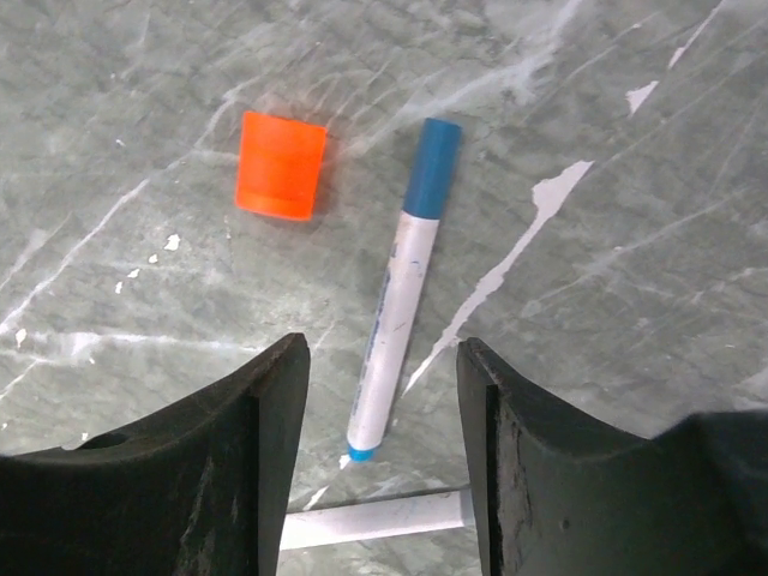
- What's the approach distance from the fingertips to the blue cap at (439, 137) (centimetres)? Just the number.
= 5.7
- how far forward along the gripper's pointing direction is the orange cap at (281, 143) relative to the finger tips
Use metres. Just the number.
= 0.057
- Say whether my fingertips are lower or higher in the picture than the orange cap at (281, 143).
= lower
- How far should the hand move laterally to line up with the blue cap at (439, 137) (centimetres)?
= right by 1.7
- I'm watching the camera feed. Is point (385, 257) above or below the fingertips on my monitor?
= above
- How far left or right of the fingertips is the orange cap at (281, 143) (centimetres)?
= left by 3.2
